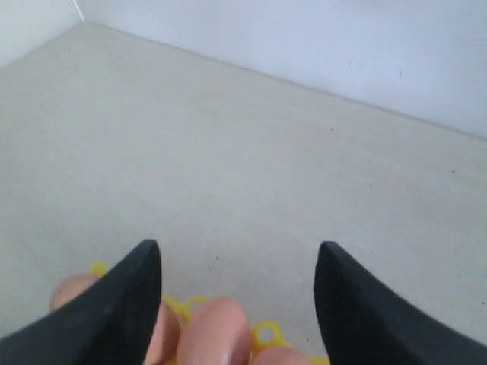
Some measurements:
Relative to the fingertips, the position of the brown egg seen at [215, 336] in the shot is lower.
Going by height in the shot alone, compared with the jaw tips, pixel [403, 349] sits lower.
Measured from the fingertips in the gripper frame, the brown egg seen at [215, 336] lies 1.3cm to the left, 8.7cm down and 5.9cm forward.
